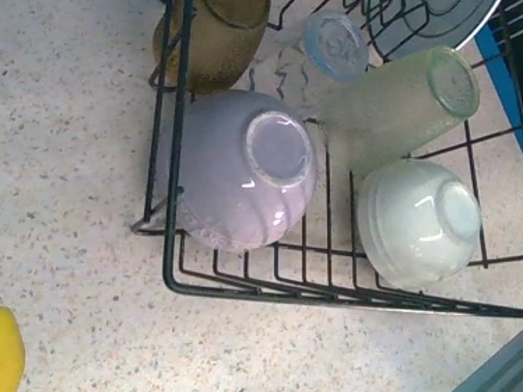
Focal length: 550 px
Is the white bowl at 417,212 under 20 cm wide?
A) Yes B) No
=> A)
Should the white bowl at 417,212 be moved right or left so that it lands in the horizontal middle of the photo?
A) left B) right
=> A)
